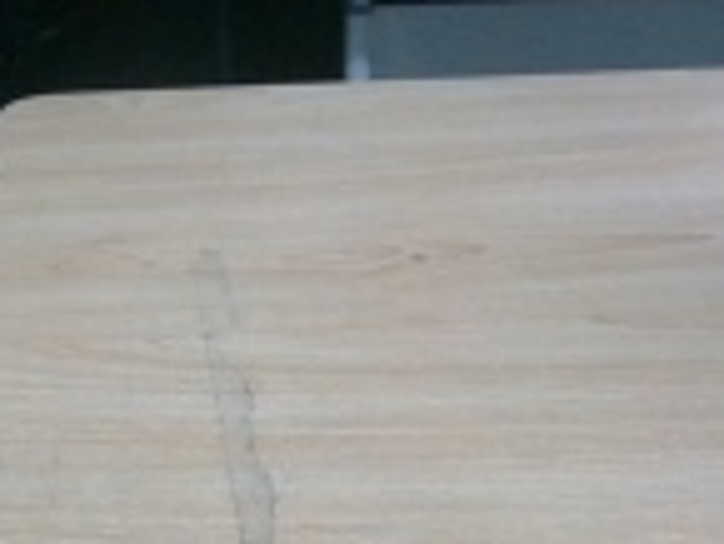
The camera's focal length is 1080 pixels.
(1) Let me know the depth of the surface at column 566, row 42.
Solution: The surface at column 566, row 42 sits about 176.7 centimetres away.
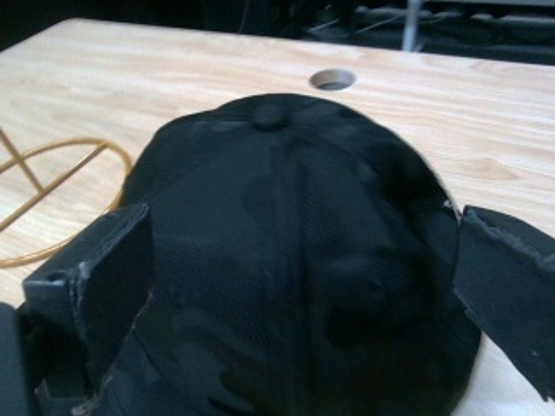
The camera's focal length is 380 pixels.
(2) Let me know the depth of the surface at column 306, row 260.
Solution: The surface at column 306, row 260 sits about 12.6 centimetres away.
